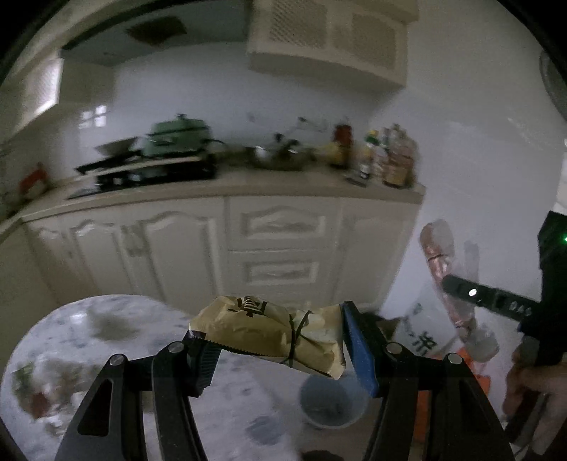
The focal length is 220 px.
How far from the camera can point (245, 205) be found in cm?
79.9

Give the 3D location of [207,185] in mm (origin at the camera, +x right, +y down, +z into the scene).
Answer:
(-280, -230, 737)

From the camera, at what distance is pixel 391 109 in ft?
3.228

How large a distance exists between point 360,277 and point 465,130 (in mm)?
847

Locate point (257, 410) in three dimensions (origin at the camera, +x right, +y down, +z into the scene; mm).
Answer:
(-36, 185, 217)

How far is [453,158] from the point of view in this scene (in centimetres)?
66.3

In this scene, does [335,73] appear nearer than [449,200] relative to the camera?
No

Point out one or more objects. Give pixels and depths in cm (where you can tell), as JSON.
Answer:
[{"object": "marble table", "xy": [106, 340], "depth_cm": 25.8}, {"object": "snack wrapper", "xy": [273, 333], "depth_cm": 9.2}, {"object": "pale blue bin", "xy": [330, 404]}]

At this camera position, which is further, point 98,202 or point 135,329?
point 98,202

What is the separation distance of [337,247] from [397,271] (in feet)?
1.374

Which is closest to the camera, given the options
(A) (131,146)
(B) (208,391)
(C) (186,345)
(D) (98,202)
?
(C) (186,345)

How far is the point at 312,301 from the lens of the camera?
1.133 meters

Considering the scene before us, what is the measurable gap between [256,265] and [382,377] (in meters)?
0.902

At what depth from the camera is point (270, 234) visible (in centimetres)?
88.3

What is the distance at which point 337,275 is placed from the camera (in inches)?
41.83

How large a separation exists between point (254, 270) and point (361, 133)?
3.364 ft

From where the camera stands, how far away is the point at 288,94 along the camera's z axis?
1053 millimetres

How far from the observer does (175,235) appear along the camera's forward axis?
0.808 m
